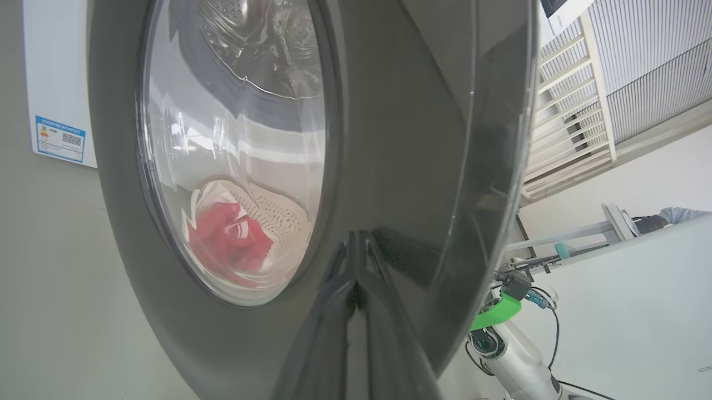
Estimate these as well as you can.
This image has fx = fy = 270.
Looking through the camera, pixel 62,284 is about 475 mm away.
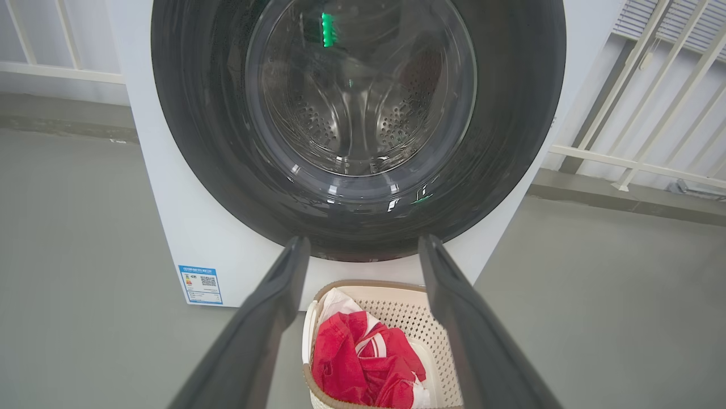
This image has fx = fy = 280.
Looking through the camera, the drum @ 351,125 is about 422 mm away.
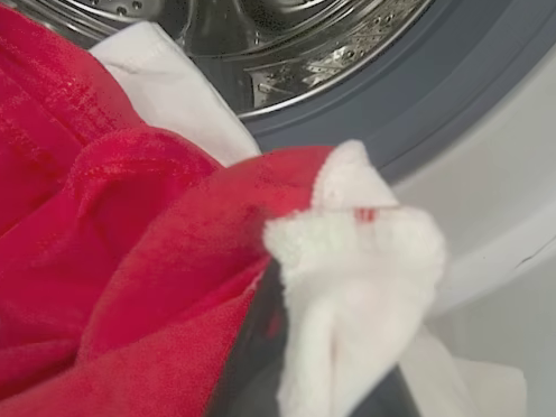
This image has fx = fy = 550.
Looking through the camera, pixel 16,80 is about 196 mm away.
